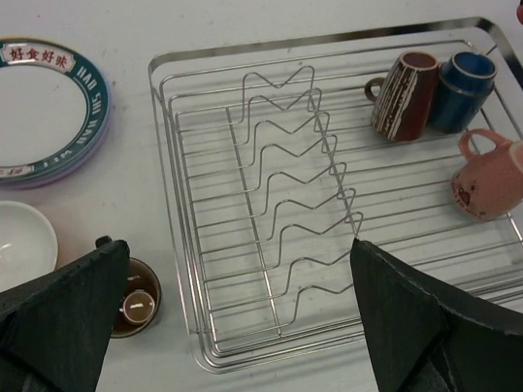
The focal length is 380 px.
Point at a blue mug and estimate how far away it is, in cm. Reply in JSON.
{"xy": [468, 76], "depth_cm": 40.3}
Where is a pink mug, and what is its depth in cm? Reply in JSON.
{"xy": [498, 178], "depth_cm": 37.9}
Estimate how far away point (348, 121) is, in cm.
50.0
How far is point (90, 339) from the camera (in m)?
0.116
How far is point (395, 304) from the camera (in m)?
0.103
